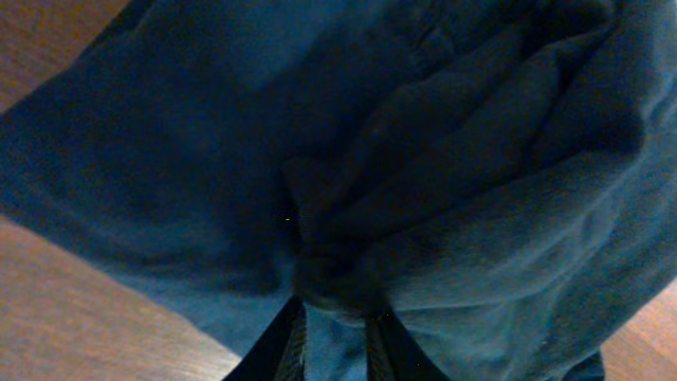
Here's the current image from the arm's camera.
Which is at less depth: point (587,359) or point (432,140)?
point (432,140)

camera to point (188,58) distance pls
(Unit: centimetres) A rough figure will do. Just the number.
10

what depth is point (201,348) at
(Unit: centimetres) A rough figure will do. Just the number.
14

